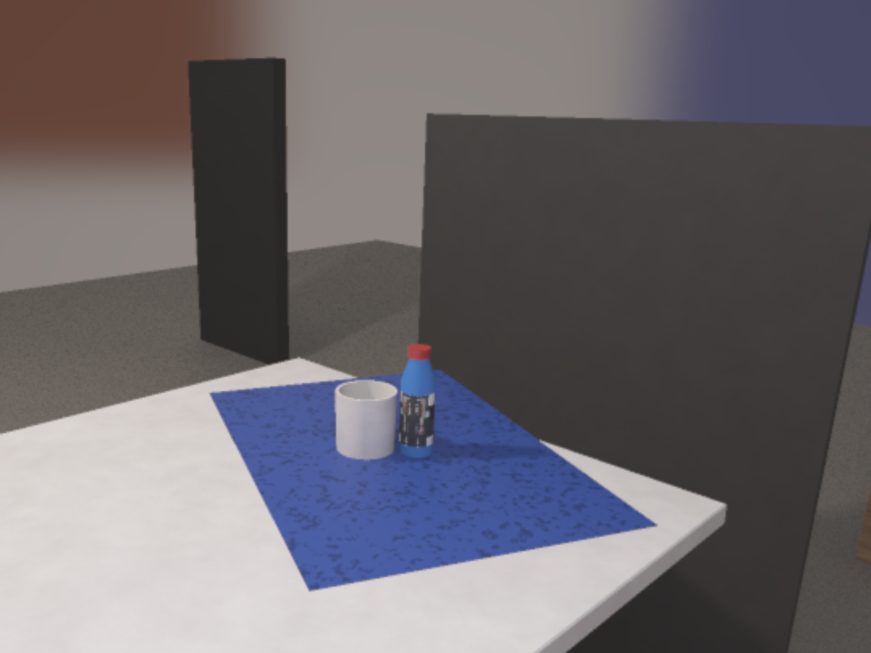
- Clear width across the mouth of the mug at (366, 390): 7.5 cm
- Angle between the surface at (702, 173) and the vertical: 0°
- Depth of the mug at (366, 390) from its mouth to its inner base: 8.0 cm
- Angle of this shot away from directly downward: 75°
